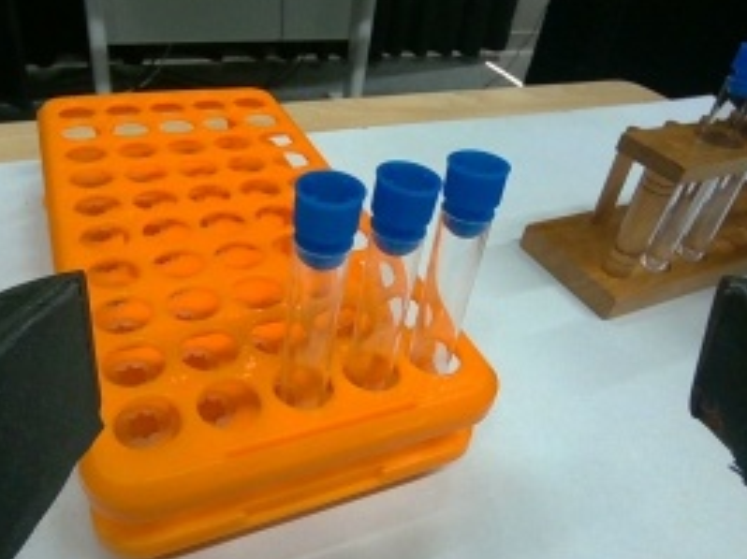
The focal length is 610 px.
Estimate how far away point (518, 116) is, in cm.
50.3
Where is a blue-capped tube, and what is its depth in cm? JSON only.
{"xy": [405, 181], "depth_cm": 15.0}
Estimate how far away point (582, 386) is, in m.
0.26
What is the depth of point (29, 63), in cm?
196.1
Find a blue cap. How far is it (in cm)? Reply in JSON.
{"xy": [329, 195], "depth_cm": 14.1}
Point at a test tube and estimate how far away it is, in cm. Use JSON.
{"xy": [476, 178], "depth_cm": 15.4}
